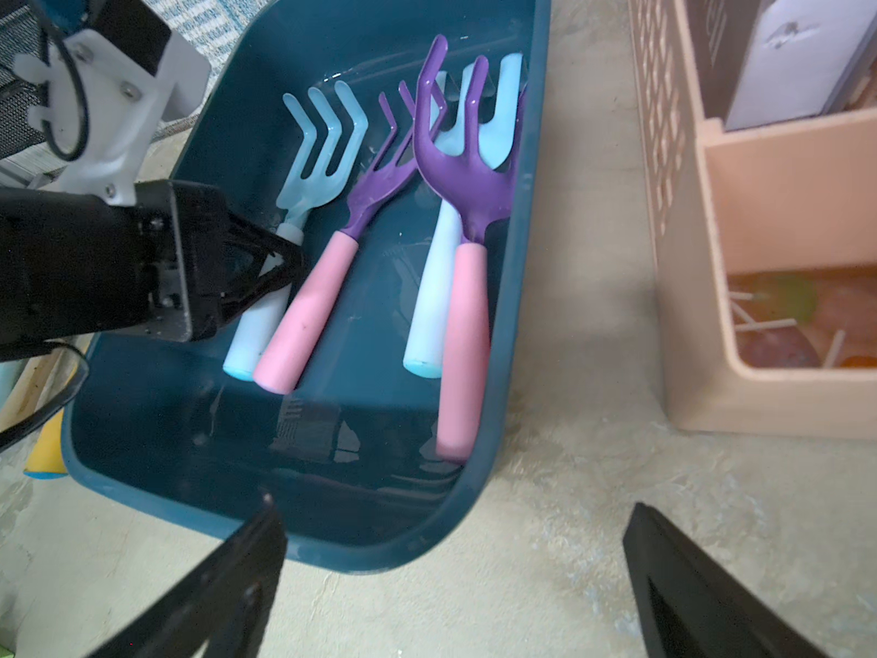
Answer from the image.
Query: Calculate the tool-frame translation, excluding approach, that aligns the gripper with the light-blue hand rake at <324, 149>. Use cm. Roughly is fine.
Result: Go 11cm left and 7cm up.
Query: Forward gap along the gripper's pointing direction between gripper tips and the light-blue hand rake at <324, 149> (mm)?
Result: Approximately 276mm.
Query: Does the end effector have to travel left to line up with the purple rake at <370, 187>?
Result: Yes.
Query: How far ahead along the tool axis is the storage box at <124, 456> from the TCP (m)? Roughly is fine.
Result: 0.09m ahead.
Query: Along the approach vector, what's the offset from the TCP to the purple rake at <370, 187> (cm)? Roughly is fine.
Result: 22cm ahead.
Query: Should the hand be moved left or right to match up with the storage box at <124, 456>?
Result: Left.
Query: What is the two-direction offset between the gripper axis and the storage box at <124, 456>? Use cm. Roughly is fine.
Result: Move the gripper 18cm left and 6cm down.
